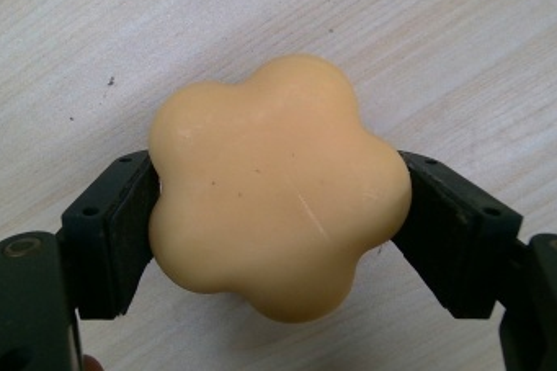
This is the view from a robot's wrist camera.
Let me know whether the flower-shaped soap exceeds 1 inch in width. Yep
